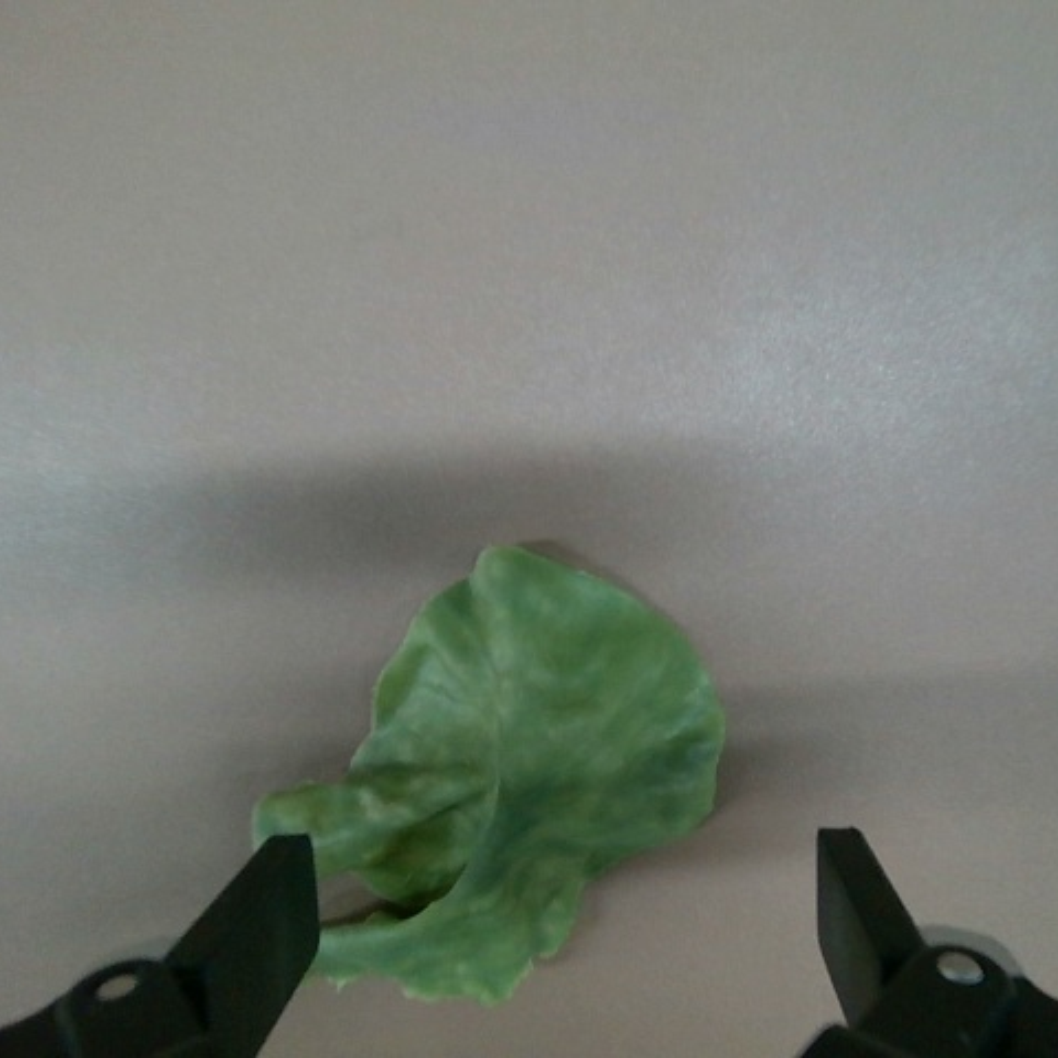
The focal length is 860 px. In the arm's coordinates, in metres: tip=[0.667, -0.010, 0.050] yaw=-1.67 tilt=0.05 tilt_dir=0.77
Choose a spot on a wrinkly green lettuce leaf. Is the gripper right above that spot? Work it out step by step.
Wrinkly green lettuce leaf: at (543, 743)
Going straight down, the gripper lands at: (586, 760)
Offset right in the picture ≈ -0.009 m
Offset up in the picture ≈ 0.004 m
Picture right, in the arm's axes = (cos(yaw), sin(yaw)) = (cos(-1.67), sin(-1.67)) = (-0.099, -0.995)
Picture up, in the arm's axes = (-sin(yaw), cos(yaw)) = (0.995, -0.099)
Move = offset right × picture right + offset up × picture up = -0.009 × (-0.099, -0.995) + 0.004 × (0.995, -0.099) = (0.005, 0.009) m
Target = tip + move = (0.667, -0.010) + (0.005, 0.009) = (0.672, -0.001) m
Length of the move = √(0.005² + 0.009²) = 0.010 m
Lined up (within 0.02 m)? 0.010 < 0.02, so yes
